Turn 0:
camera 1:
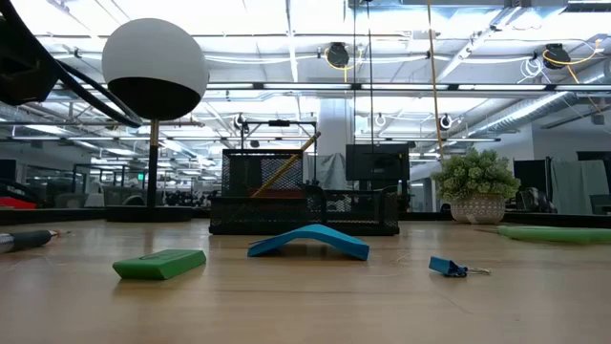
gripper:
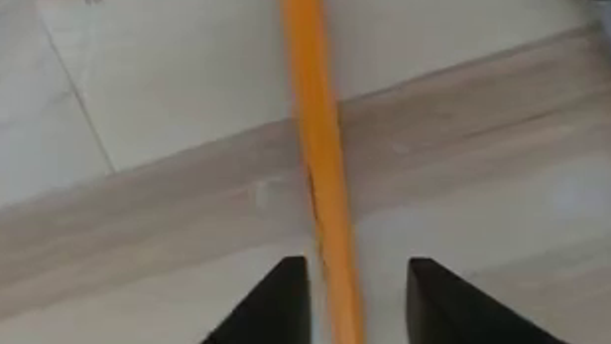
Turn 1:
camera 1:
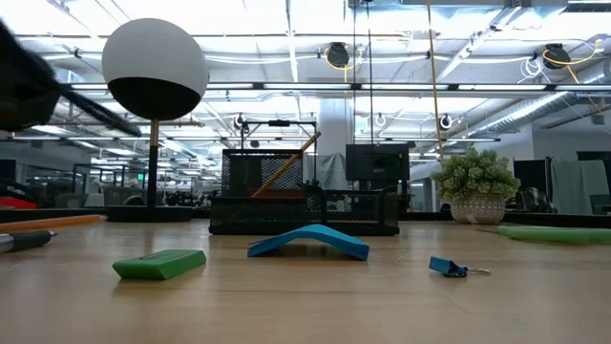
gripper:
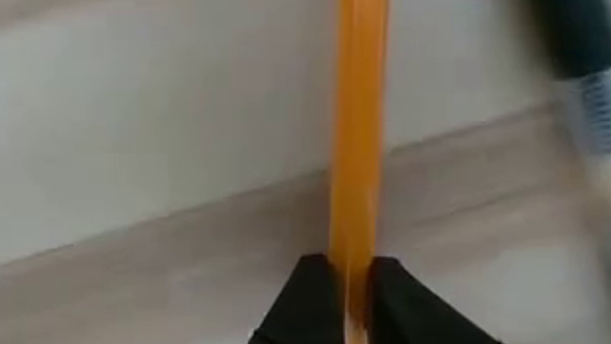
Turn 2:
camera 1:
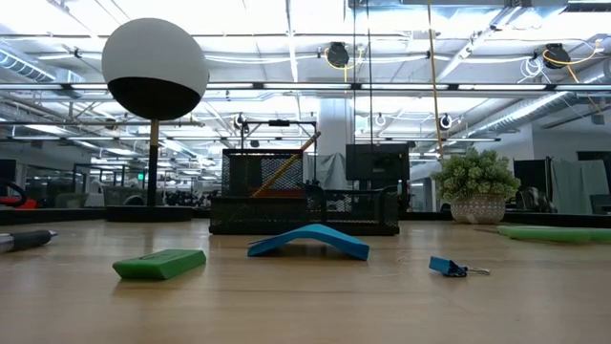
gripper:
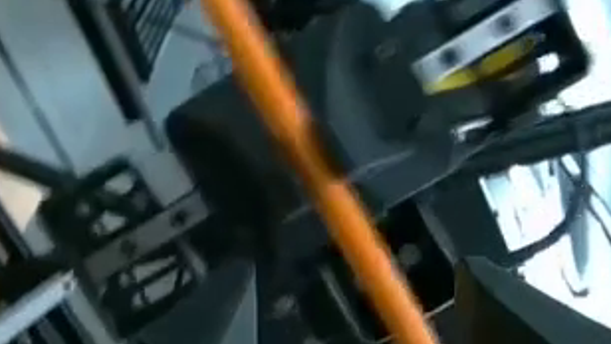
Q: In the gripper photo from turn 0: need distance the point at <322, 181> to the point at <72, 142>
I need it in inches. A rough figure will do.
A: Somewhere around 2 inches.
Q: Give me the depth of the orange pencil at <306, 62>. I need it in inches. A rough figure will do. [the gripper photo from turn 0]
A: The camera is 5 inches from the orange pencil at <306, 62>.
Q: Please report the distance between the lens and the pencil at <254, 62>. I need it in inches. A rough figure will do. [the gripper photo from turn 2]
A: Around 6 inches.
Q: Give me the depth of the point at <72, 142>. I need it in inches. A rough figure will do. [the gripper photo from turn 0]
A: Its depth is about 5 inches.
